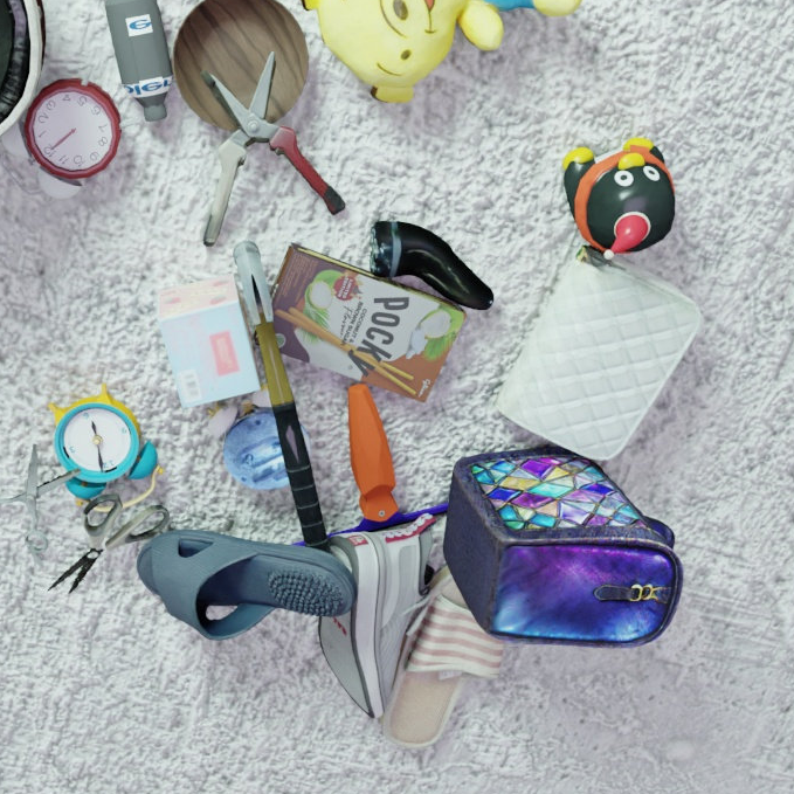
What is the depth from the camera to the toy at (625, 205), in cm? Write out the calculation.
Edges: (632, 138), (632, 252)
Physical size across the line of sight ≈ 10.7 cm
Size in the image = 252 - 138 = 114 px
Focal length ≈ 1070 px
Depth = focal length * physical size / size in the image = 1070 * 10.7 / 114 = 100.4 cm
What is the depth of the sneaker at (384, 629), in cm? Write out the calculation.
Edges: (403, 524), (377, 719)
Physical size across the line of sight ≈ 21.6 cm
Size in the image = sqrt((403 - 377)^2 + (719 - 524)^2) = 197 px
Depth = focal length * physical size / size in the image = 1070 * 21.6 / 197 = 117.3 cm
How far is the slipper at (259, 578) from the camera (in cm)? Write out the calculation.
Edges: (136, 568), (355, 602)
Physical size across the line of sight ≈ 22.2 cm
Size in the image = sqrt((355 - 136)^2 + (602 - 568)^2) = 222 px
Depth = focal length * physical size / size in the image = 1070 * 22.2 / 222 = 107.0 cm
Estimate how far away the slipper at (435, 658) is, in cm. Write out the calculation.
Edges: (448, 569), (387, 736)
Physical size across the line of sight ≈ 20.5 cm
Size in the image = sqrt((448 - 387)^2 + (736 - 569)^2) = 178 px
Depth = focal length * physical size / size in the image = 1070 * 20.5 / 178 = 123.2 cm
